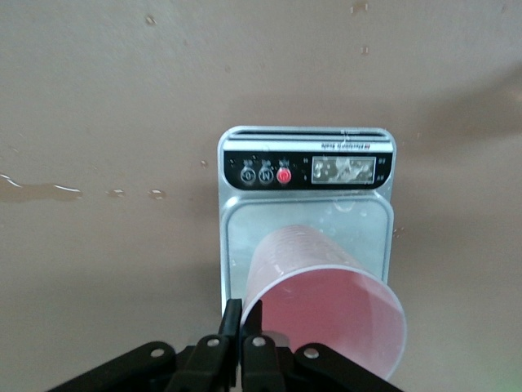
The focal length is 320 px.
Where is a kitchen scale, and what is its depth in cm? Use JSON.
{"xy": [321, 179], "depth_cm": 25.9}
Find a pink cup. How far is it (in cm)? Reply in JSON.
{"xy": [320, 297], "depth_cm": 21.3}
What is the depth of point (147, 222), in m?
0.280
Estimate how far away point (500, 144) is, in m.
0.294
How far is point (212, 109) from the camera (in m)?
0.259
